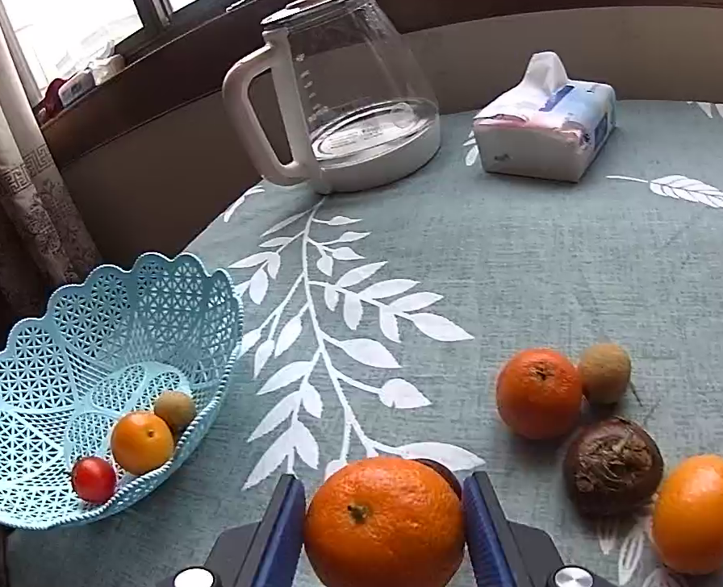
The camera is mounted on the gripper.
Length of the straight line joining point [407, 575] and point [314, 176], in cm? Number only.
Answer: 42.0
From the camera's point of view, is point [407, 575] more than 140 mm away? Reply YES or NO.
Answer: NO
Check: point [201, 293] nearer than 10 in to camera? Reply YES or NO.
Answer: NO
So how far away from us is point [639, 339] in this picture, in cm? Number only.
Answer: 22.9
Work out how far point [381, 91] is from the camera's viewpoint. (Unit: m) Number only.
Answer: 0.442
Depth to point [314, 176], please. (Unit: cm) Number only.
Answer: 47.4
